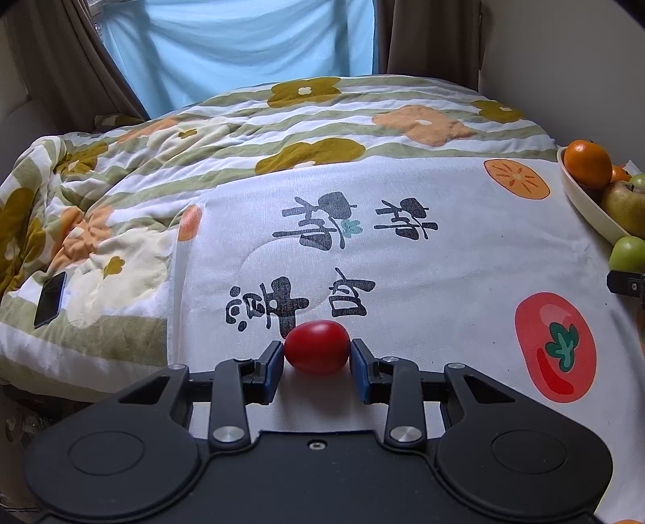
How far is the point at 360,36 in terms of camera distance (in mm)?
1109

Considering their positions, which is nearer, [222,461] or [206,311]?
[222,461]

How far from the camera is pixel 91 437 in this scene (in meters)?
0.048

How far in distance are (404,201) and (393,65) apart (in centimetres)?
132.0

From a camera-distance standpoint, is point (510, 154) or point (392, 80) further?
point (392, 80)

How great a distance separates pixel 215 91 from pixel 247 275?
1.424 metres

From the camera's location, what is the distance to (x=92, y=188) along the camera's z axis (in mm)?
662

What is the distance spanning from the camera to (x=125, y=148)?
763 mm

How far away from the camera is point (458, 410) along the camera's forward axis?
2.88 inches

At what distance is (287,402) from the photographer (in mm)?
152

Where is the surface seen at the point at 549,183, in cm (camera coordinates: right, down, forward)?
(27.4, -11.3, 26.2)

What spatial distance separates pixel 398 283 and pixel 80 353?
50.5 centimetres

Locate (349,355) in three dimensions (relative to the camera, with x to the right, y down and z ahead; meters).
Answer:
(0.016, 0.038, 0.144)

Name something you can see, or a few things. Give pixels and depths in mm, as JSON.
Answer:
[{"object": "small red tomato", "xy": [317, 347], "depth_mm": 139}]

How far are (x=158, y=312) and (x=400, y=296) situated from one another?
368 mm

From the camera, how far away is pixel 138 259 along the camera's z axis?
0.494m

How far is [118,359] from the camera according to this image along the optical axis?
38.3cm

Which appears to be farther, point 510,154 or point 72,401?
point 510,154
